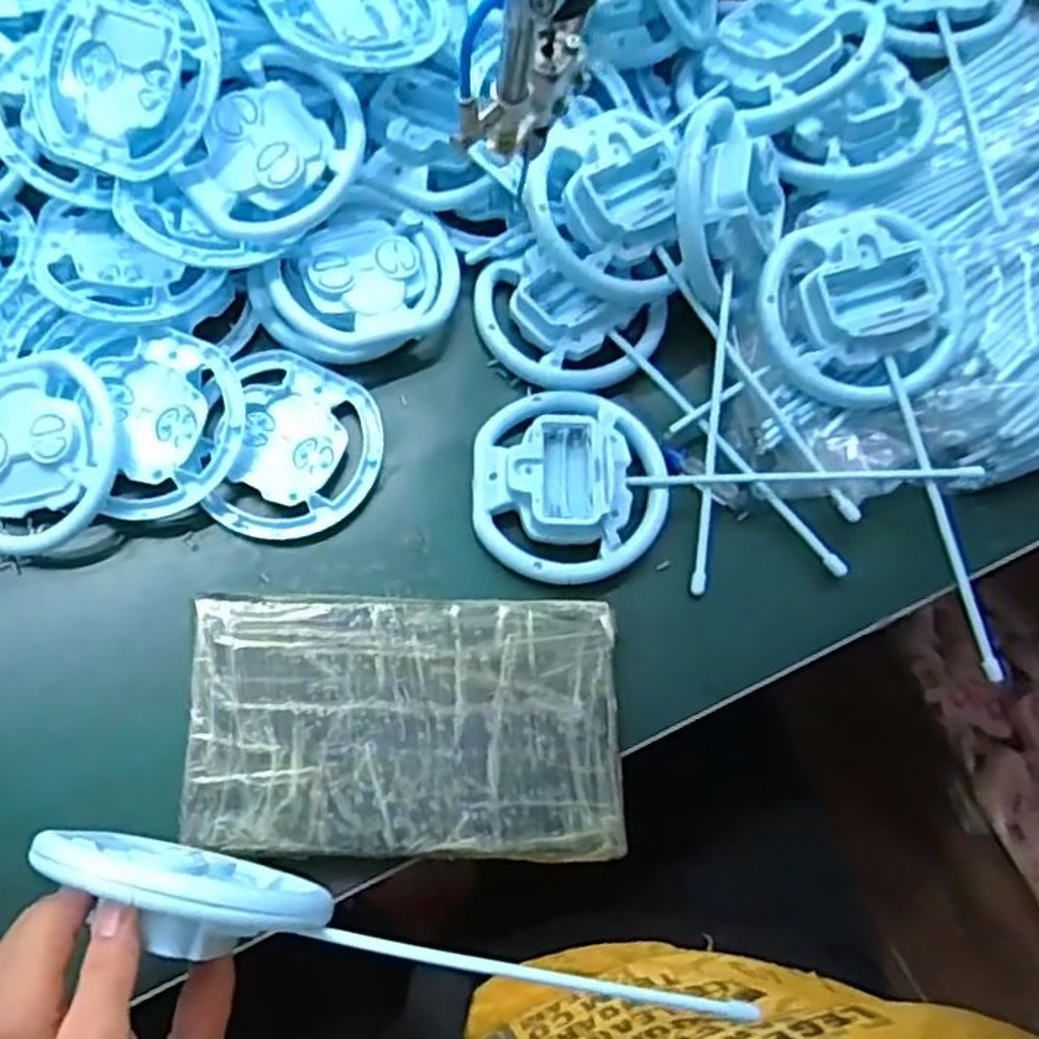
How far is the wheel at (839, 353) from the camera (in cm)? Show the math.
Edge pixels: (758, 306), (1004, 676)
True size ≈ 22.8 cm
Size in the image = √((1004 − 758)² + (676 − 306)²) = 444 px
Focal length ≈ 870 px
Depth = focal length × true size / size in the image = 870 × 22.8 / 444 = 44.7 cm
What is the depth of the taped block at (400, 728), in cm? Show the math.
Edge pixels: (189, 725), (618, 734)
True size ≈ 20.6 cm
Size in the image = √((618 − 189)² + (734 − 725)²) = 429 px
Depth = focal length × true size / size in the image = 870 × 20.6 / 429 = 41.8 cm
